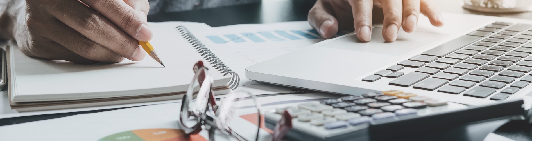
Length of the laptop trackpad (longest side) in millimetres?

113

If you stretched a string from the silver laptop near (416, 63) straight to the metal spiral binding near (209, 56), how long would it be in millimetres?

166

how far away is the laptop trackpad from the camera in this shot
Report lengths in millimetres.

498

